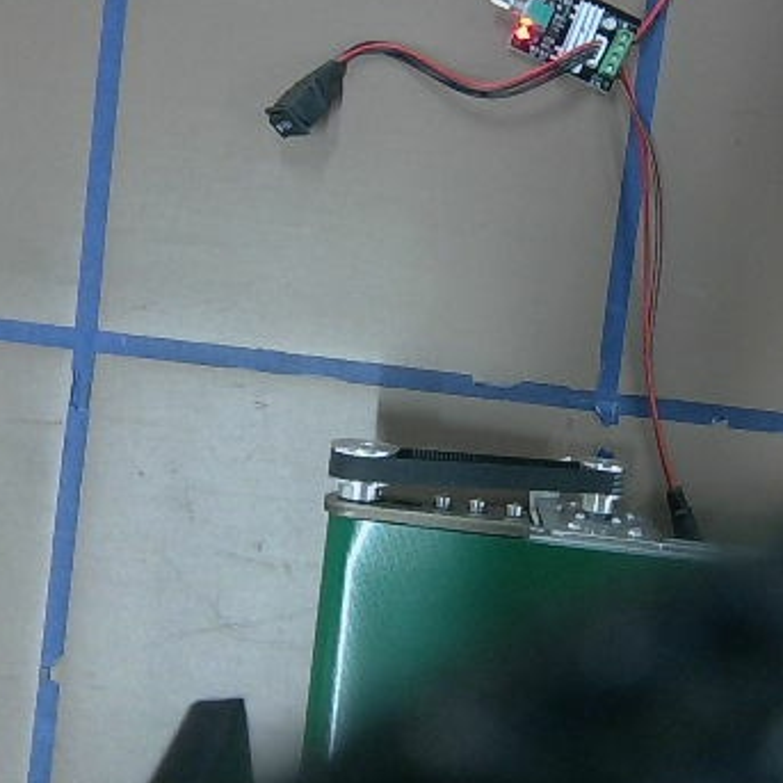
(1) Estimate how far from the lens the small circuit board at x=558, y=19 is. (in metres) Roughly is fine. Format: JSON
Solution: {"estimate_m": 0.47}
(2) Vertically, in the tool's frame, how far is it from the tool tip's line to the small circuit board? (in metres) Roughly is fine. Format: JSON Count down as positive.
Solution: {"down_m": -0.16}
